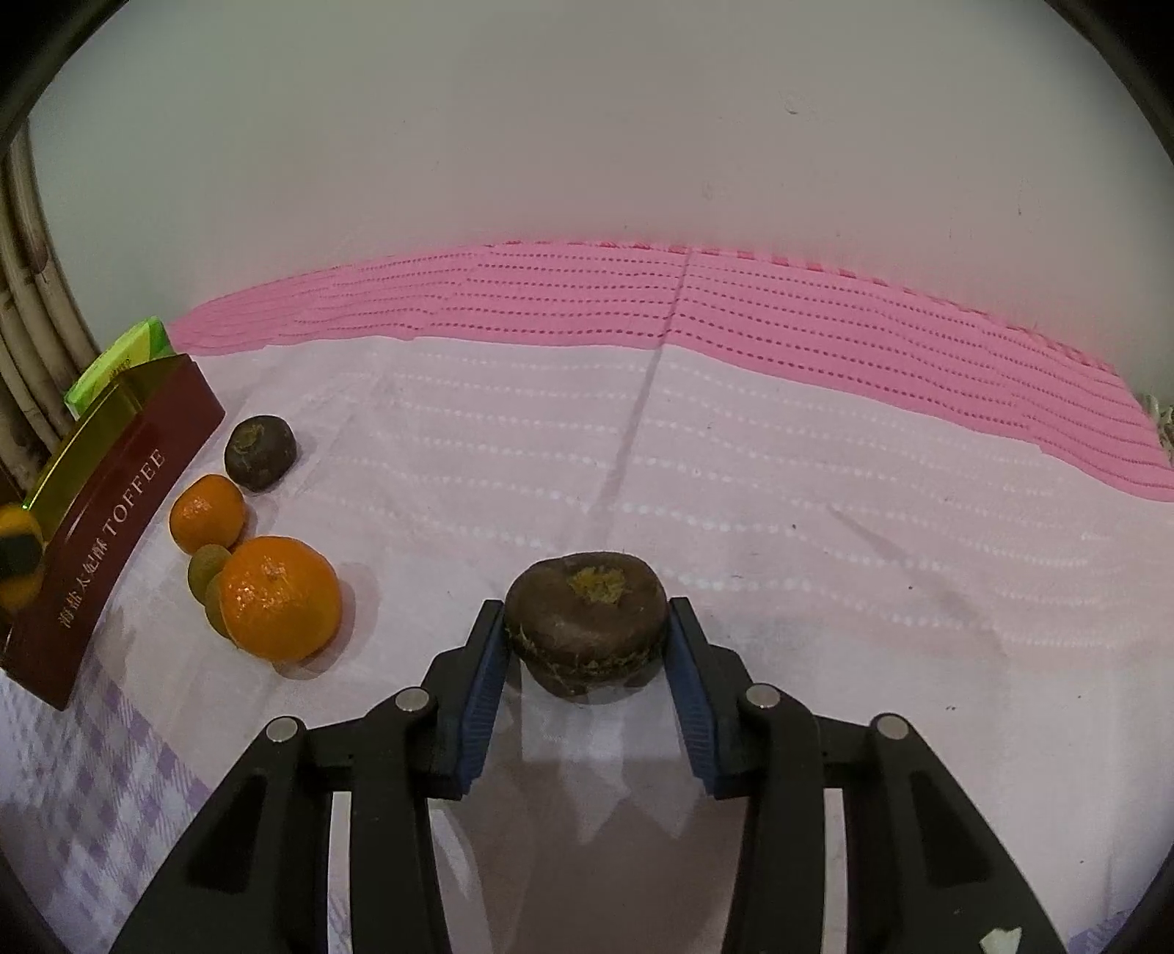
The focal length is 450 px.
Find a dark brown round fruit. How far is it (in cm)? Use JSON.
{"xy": [588, 624], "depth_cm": 9.9}
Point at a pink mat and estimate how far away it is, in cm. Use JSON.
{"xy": [661, 309], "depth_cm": 23.7}
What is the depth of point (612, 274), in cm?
27.3
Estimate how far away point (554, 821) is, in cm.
9.3
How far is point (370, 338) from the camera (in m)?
0.252
